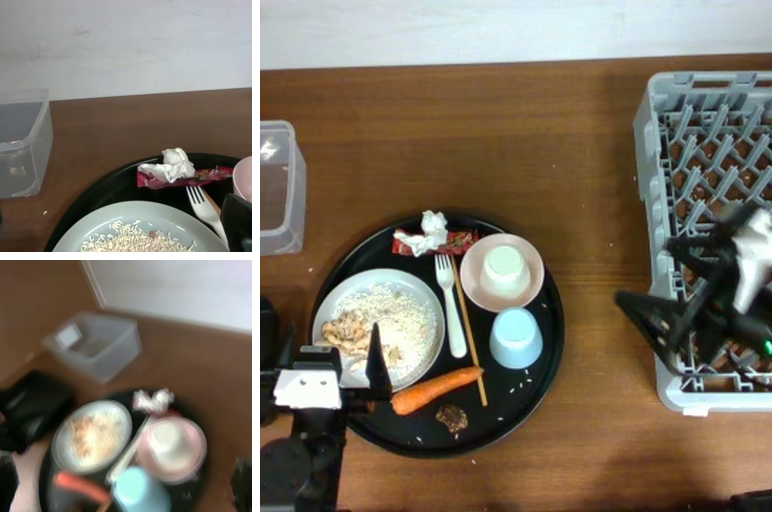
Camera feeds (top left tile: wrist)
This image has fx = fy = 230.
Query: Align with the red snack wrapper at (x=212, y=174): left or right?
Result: right
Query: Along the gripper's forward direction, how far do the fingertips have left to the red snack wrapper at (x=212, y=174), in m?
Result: 0.179 m
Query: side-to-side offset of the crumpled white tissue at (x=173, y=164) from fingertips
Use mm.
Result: right: 83 mm
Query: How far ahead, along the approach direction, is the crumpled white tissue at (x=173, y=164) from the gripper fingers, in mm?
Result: 191 mm
